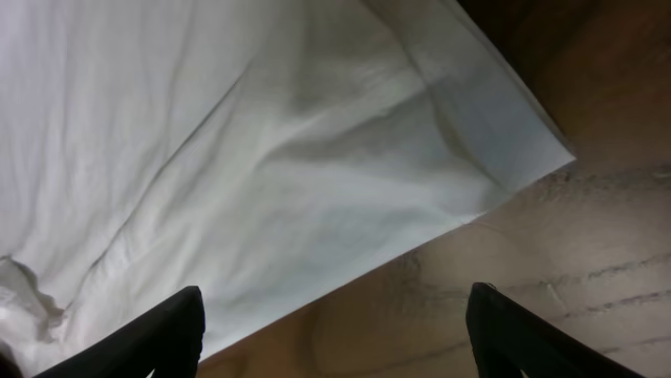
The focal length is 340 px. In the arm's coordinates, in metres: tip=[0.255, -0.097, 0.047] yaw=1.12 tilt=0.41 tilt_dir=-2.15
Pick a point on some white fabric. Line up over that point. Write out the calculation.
White fabric: at (253, 142)
Spot straight below the gripper: (389, 221)
Offset right in the image ≈ -0.068 m
Offset up in the image ≈ 0.027 m
Image right, in the arm's axes = (cos(yaw), sin(yaw)) = (cos(1.12), sin(1.12)) = (0.436, 0.900)
Image up, in the arm's axes = (-sin(yaw), cos(yaw)) = (-0.900, 0.436)
Move = offset right * image right + offset up * image up = -0.068 * (0.436, 0.900) + 0.027 * (-0.900, 0.436) = (-0.054, -0.049) m
Target = tip + move = (0.255, -0.097) + (-0.054, -0.049) = (0.201, -0.146) m
Length of the move = sqrt((-0.054)^2 + (-0.049)^2) = 0.073 m
Lined up before moving (within 0.02 m)? 0.073 >= 0.02, so no
